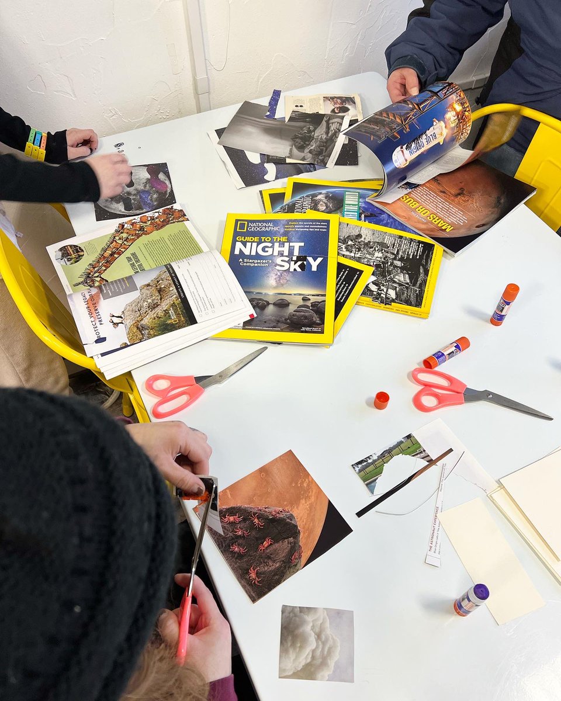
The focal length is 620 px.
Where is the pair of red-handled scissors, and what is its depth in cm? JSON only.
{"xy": [189, 588], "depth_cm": 75.9}
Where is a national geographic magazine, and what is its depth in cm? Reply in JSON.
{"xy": [284, 276], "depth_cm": 104.9}
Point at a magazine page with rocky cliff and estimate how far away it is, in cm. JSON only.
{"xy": [146, 290], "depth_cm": 102.4}
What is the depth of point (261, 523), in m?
0.82
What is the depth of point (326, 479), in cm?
85.9
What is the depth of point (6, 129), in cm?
119.0
